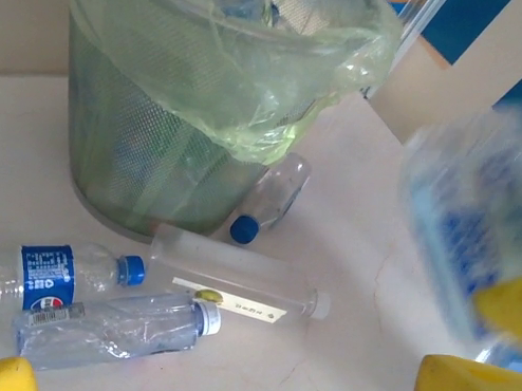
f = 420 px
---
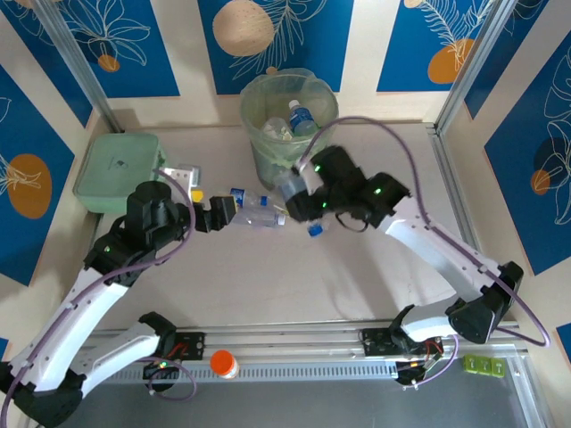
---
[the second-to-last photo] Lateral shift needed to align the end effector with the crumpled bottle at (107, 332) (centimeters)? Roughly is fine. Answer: left 10 cm
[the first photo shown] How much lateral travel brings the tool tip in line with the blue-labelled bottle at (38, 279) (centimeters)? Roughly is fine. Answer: left 16 cm
